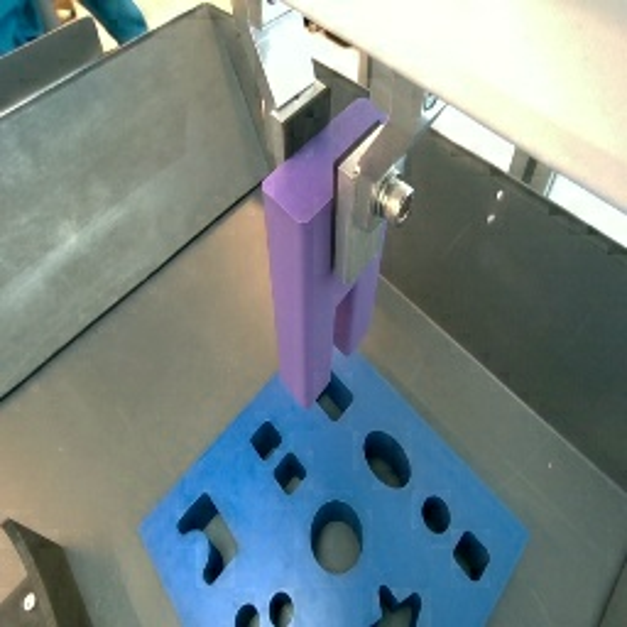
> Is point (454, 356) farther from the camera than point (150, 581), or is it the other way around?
Point (454, 356).
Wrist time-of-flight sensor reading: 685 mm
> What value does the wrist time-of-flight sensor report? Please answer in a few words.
685 mm
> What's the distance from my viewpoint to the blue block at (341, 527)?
34.6 centimeters.
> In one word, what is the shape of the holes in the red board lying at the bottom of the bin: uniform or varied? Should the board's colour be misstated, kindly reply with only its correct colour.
Blue
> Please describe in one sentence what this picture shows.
A metal gripper holds a purple, two-pronged block above a blue board with variously shaped holes, inside a grey metal bin.
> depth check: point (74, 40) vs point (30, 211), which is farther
Point (74, 40).
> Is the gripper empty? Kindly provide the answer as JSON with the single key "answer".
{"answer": "no"}
